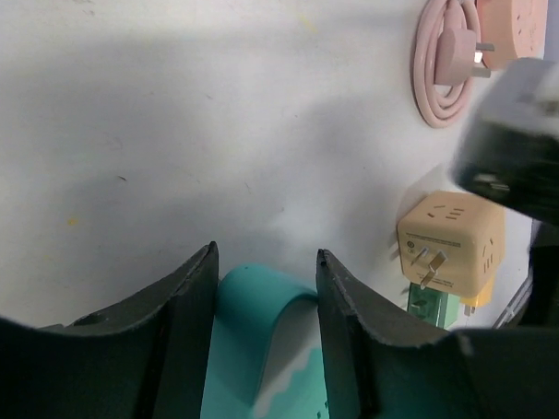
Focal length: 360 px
The depth of the spot at pixel (18, 79) is eleven centimetres.
Out of the spot at pixel (291, 49) and the spot at pixel (206, 33), the one further from the camera is the spot at pixel (291, 49).
Relative to the camera, the spot at pixel (334, 56) is deeper than the spot at pixel (150, 274) by five centimetres.
